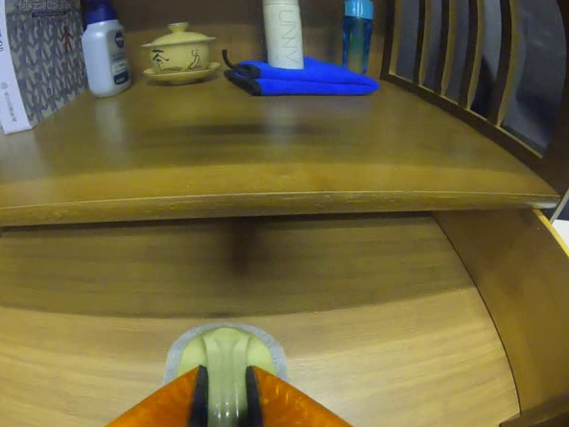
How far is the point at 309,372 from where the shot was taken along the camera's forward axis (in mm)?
170

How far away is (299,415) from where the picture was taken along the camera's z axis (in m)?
0.091

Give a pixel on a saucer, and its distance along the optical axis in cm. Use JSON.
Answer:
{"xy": [182, 77], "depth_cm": 28.8}

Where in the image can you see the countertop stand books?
[24, 34]

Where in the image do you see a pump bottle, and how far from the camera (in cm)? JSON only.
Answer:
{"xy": [281, 14], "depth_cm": 28.9}

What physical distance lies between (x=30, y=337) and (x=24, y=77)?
0.250 meters

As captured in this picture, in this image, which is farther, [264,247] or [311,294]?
[264,247]

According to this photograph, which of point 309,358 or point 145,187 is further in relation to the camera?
point 309,358

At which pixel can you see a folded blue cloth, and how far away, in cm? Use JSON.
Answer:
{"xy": [309, 78], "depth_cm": 27.5}

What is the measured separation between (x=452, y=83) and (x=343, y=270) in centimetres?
27.4

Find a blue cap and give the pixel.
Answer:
(101, 11)

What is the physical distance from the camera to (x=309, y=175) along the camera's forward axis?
14.8cm

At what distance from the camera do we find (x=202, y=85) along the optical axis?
29.6 centimetres

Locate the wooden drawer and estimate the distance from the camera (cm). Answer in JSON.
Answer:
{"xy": [63, 341], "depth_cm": 15.8}

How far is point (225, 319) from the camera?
0.196 m

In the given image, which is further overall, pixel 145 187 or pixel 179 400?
pixel 145 187

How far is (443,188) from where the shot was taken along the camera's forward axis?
0.498 ft

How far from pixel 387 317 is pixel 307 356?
0.070 m

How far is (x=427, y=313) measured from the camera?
215 millimetres

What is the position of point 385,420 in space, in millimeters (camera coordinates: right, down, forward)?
(70, 138, 143)

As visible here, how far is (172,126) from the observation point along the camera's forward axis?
7.61 inches

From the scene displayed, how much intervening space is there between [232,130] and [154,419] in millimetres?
181

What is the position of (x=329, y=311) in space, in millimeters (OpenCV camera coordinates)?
(34, 78, 211)
